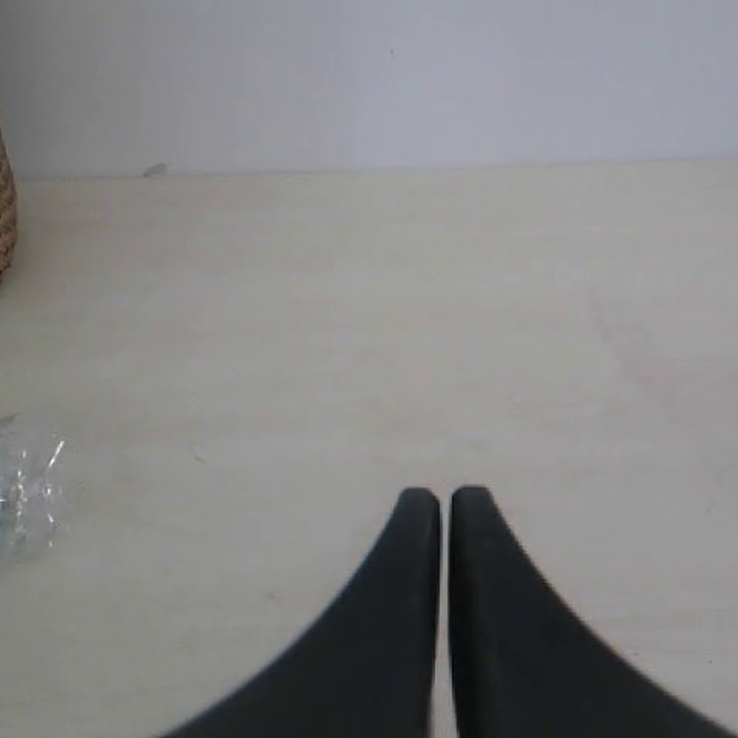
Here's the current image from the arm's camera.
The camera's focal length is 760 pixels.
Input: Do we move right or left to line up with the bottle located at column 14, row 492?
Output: left
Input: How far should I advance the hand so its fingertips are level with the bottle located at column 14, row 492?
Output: 8.2 in
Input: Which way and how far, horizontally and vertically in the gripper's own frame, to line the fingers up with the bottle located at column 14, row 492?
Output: left: 7.9 in, down: 4.7 in
